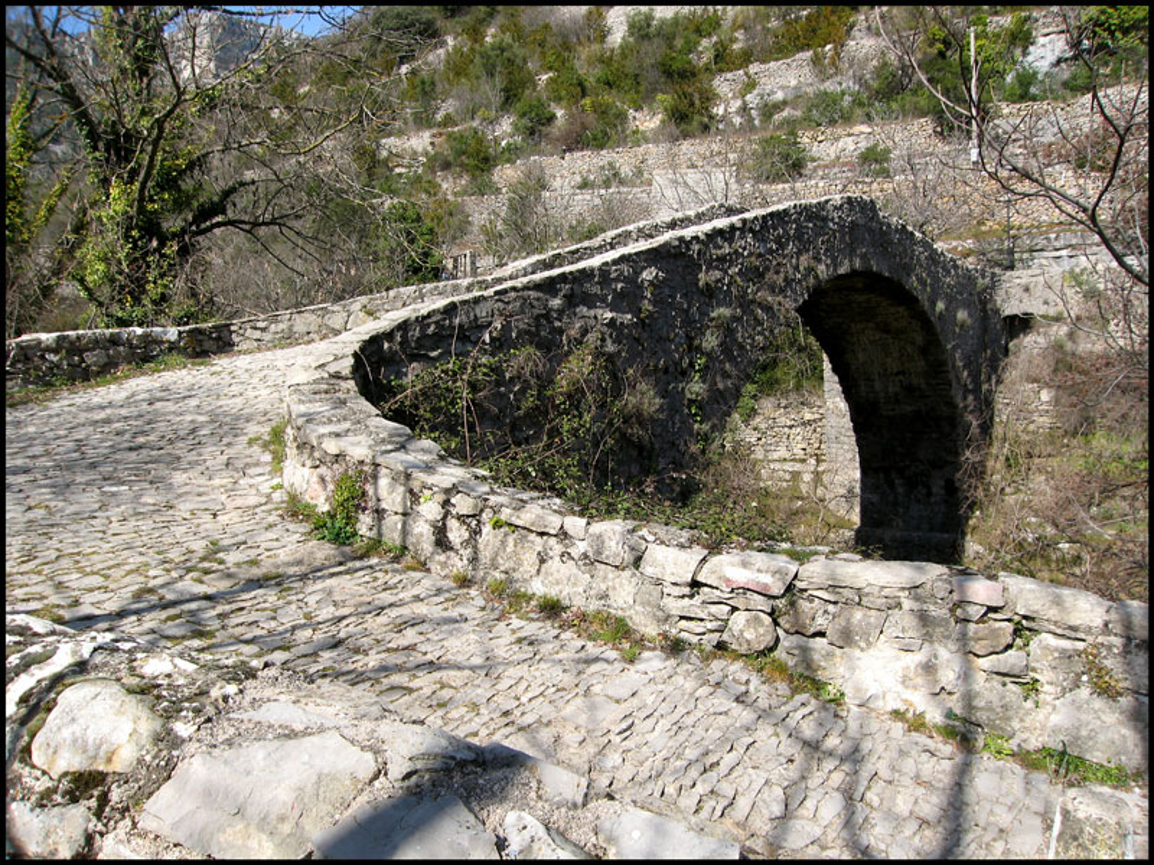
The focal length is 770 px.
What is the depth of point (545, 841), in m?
1.625
